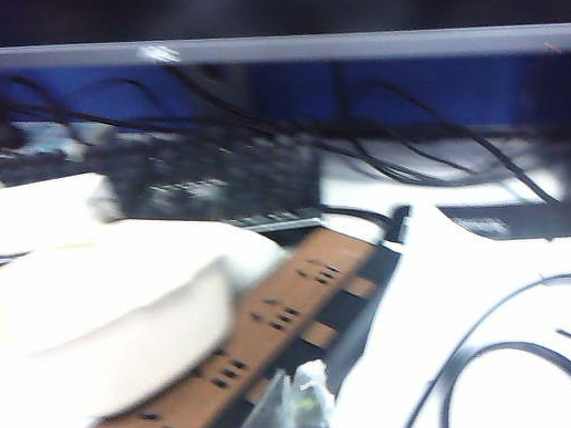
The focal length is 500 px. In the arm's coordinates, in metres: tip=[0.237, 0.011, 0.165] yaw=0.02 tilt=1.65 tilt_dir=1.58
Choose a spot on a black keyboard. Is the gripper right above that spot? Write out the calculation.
Black keyboard: at (246, 180)
Where the gripper would land: below the picture
Gap right in the picture ≈ -0.078 m
Gap up in the picture ≈ 0.289 m
Picture right, in the arm's axes = (cos(yaw), sin(yaw)) = (cos(0.02), sin(0.02)) = (1.000, 0.020)
Picture up, in the arm's axes = (-sin(yaw), cos(yaw)) = (-0.020, 1.000)
Move = gap right × picture right + gap up × picture up = -0.078 × (1.000, 0.020) + 0.289 × (-0.020, 1.000) = (-0.084, 0.287) m
Target = tip + move = (0.237, 0.011) + (-0.084, 0.287) = (0.153, 0.298) m
Distance to move = √((-0.084)² + 0.287²) = 0.299 m
Lined up (within 0.02 m)? 0.299 ≥ 0.02, so no
